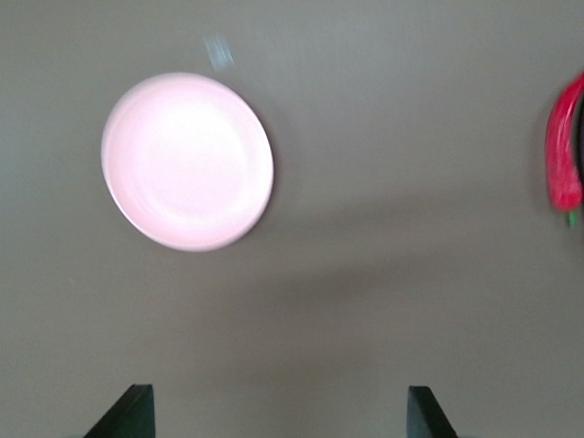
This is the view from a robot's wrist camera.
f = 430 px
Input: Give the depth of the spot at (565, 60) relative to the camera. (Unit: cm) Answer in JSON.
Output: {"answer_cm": 46.6}
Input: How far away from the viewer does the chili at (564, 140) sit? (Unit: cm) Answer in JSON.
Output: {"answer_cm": 46.8}
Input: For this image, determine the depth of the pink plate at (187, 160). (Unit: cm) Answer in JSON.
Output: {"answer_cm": 51.2}
